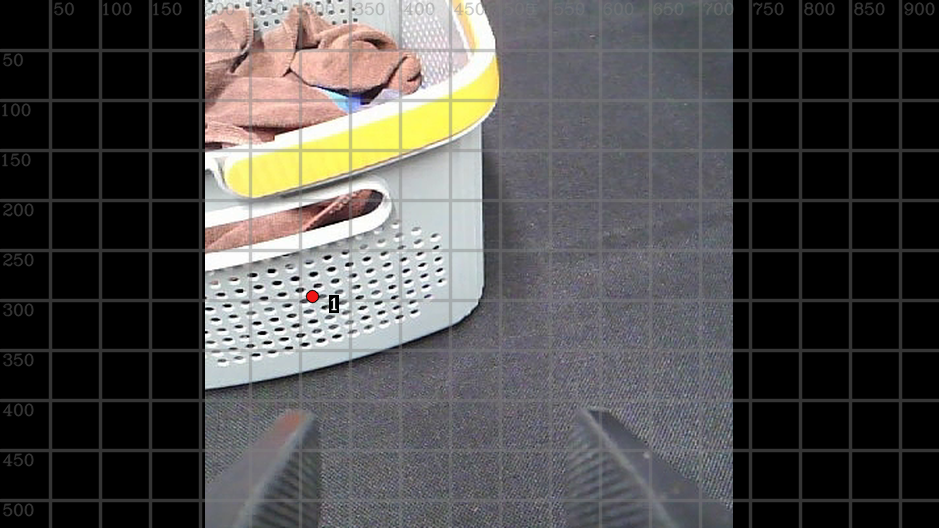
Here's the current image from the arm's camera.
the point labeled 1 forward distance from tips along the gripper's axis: 24.5 centimetres
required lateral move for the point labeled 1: left
